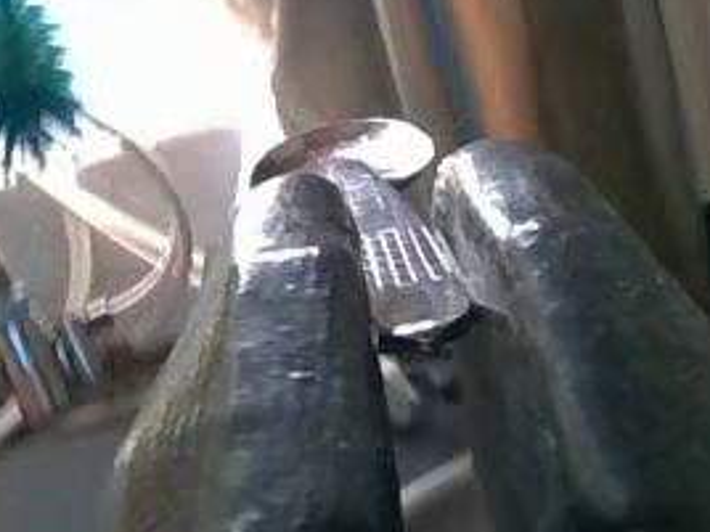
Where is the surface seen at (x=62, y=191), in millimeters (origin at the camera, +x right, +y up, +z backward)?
(-152, 39, -534)

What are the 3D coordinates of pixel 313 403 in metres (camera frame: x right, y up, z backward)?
(-0.002, -0.008, -0.061)

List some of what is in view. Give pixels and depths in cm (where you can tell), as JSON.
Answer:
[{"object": "silver spoon", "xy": [388, 223]}, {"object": "teal brush", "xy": [3, 64], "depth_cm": 43.5}]

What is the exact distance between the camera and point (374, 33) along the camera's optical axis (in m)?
0.477

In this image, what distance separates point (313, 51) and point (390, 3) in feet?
0.248

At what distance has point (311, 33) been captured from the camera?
48.1 centimetres

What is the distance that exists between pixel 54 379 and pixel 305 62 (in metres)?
0.183

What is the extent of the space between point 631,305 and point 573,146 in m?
0.348

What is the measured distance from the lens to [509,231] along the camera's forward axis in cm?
7.6

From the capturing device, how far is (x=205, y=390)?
6.2 cm

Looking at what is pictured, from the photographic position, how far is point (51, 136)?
0.442 metres

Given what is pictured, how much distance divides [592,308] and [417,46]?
358 millimetres

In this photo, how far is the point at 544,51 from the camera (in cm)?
40.1

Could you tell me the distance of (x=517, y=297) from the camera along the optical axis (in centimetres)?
7.1

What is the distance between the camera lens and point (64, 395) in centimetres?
42.3
